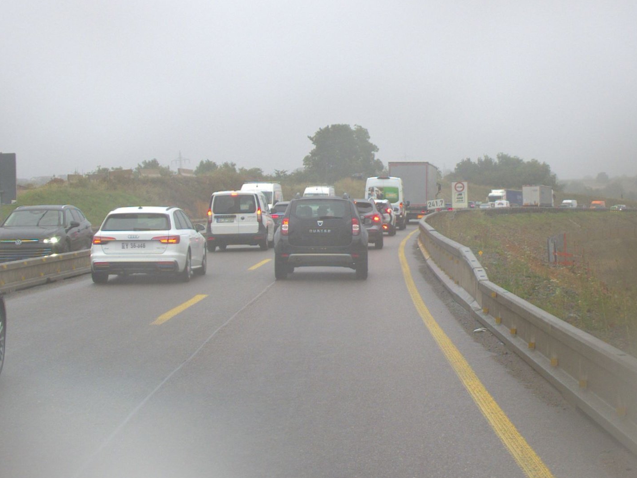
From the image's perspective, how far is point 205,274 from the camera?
27.3 metres

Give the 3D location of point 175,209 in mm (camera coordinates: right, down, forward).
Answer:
(-2571, -524, 27595)

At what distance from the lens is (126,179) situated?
1070 inches

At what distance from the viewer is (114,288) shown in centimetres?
2715

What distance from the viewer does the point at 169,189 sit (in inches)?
1074

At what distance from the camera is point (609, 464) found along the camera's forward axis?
8.96 metres

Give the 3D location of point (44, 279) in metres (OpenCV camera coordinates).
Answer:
(-4.87, 0.71, 27.29)

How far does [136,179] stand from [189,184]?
0.94 m

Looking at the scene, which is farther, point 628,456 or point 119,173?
point 119,173

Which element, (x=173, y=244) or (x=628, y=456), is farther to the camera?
(x=173, y=244)

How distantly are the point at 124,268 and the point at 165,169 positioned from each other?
1.89 metres

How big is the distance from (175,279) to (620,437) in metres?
18.3

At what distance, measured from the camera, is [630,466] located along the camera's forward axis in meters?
8.06

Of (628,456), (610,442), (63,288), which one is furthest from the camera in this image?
(63,288)

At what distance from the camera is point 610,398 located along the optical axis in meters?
9.70

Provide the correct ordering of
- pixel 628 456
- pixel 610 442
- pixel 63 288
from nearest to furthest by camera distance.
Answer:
1. pixel 628 456
2. pixel 610 442
3. pixel 63 288

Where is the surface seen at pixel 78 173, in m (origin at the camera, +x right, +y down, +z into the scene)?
(-4.25, -1.15, 27.17)

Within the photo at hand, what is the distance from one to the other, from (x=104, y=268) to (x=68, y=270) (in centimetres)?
283

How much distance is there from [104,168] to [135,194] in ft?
2.32

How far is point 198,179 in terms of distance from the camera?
89.4 feet

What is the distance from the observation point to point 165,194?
27.2 metres

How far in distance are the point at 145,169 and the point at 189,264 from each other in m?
1.86

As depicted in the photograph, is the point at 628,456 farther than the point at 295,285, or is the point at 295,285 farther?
the point at 295,285
